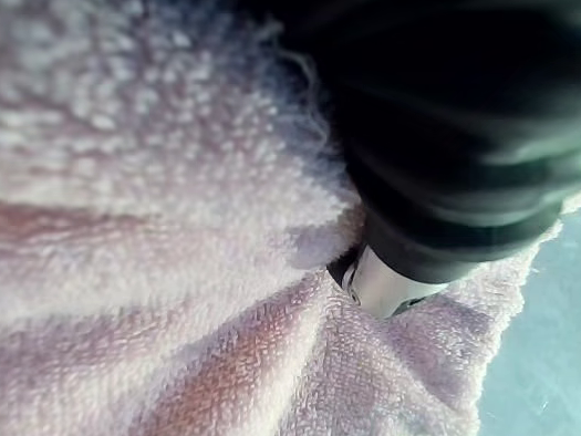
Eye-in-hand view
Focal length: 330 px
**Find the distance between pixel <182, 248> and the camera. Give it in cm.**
8.1 cm

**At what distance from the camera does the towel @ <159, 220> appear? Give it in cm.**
7.6 cm

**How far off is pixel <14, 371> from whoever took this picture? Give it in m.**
0.078 m

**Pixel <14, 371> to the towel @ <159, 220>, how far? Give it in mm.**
48 mm

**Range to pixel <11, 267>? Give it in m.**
0.067 m

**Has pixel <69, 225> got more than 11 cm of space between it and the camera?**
no

